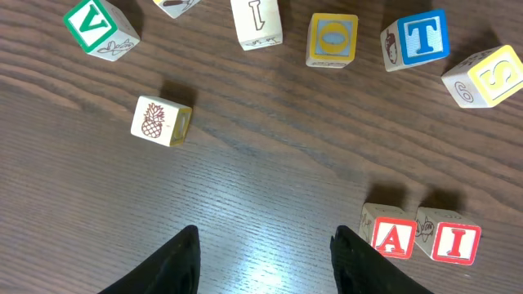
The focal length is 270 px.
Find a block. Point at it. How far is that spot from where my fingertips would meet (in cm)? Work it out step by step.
Where the fingertips would meet: at (260, 241), depth ≈ 9.5 cm
Block: at (102, 31), depth ≈ 18.2 cm
Ahead = object depth - fingertip depth = 18.2 - 9.5 = 8.7 cm
Right of the fingertips ≈ -11.0 cm
Down from the fingertips ≈ -11.4 cm
Distance = √(ahead² + right² + down²) = √(8.7² + (-11.0)² + (-11.4)²) = 18.1 cm
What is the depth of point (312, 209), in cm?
22.1
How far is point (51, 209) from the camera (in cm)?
23.7
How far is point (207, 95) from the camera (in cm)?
21.4
